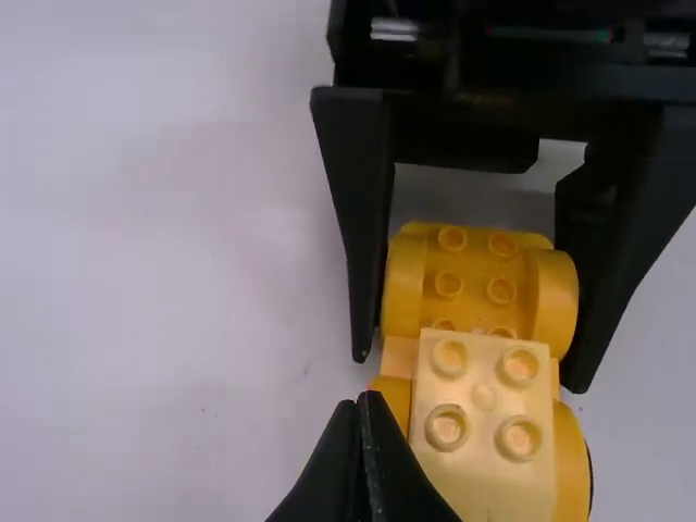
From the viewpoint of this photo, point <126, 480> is 5.2 in away.
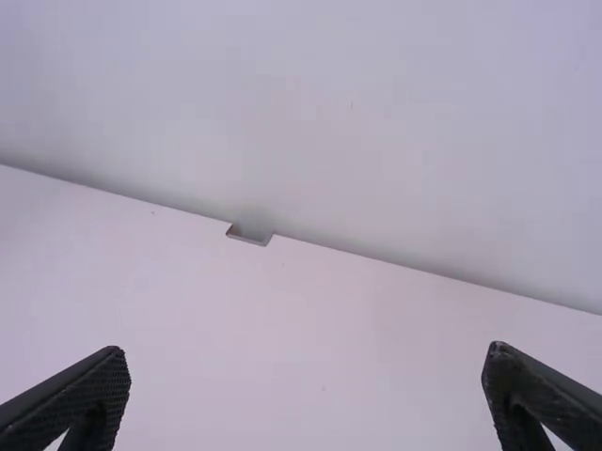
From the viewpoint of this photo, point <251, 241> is 20.7 in away.
